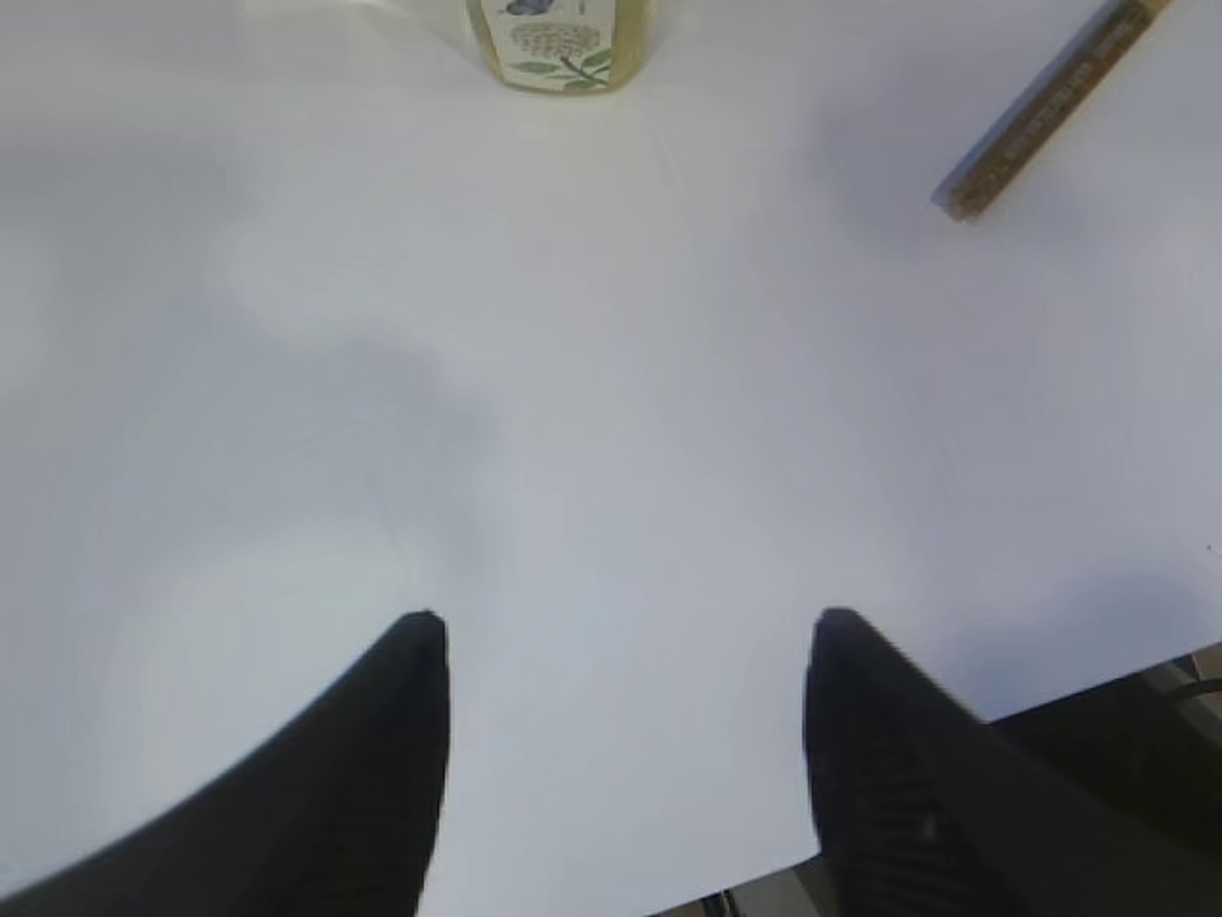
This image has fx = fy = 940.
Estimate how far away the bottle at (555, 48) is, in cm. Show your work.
Real span ≈ 5.5 cm
Endpoints: (480, 48), (644, 48)
Apparent span = 644 - 480 = 164 px
Distance = focal length * real span / apparent span = 940 * 5.5 / 164 = 31.5 cm
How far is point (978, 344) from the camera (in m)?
0.34
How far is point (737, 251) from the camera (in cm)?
34.0
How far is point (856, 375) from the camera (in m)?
0.34
